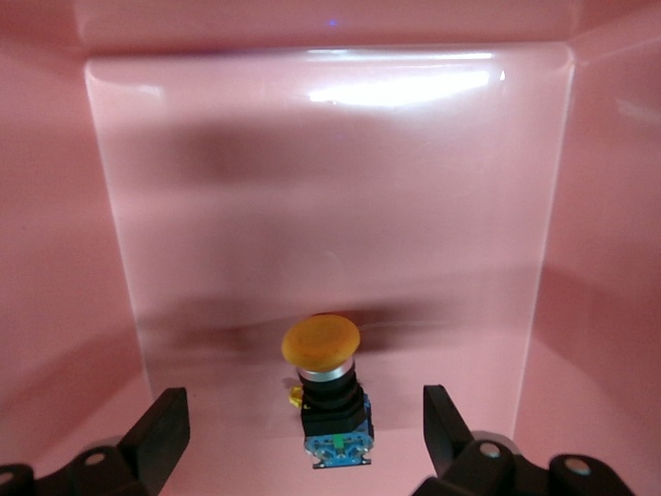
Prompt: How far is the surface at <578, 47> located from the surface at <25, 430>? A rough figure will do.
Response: 27 centimeters.

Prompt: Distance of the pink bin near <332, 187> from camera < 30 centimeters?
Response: Yes.

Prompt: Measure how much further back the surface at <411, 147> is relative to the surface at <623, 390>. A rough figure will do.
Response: 4 centimeters.

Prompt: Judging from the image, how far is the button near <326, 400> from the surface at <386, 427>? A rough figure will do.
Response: 6 centimeters.

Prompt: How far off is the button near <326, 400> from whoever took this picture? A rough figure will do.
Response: 20 centimeters.

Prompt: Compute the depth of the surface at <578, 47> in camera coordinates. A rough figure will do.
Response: 16 centimeters.

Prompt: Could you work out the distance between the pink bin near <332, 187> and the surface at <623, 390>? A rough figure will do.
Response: 14 centimeters.

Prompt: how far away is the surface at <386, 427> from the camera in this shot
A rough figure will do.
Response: 24 centimeters.

